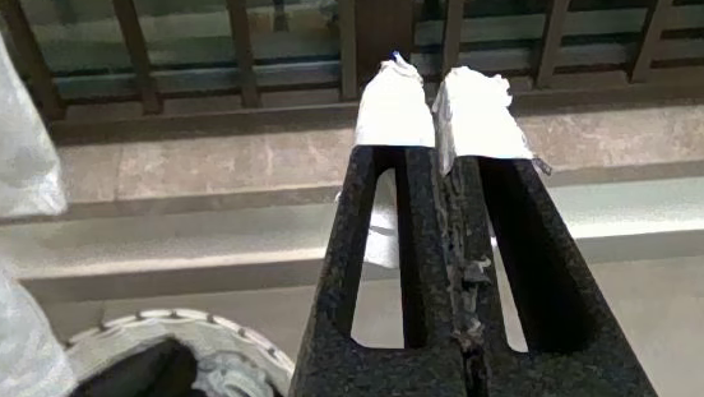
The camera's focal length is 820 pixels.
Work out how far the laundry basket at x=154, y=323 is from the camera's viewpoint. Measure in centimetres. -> 92.0 centimetres
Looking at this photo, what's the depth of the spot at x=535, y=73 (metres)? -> 1.100 metres
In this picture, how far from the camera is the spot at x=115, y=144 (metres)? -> 1.109 metres
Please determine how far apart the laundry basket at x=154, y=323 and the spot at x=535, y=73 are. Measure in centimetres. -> 58.3 centimetres
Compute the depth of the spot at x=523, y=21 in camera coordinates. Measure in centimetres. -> 111.7 centimetres
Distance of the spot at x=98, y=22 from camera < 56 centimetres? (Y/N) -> N
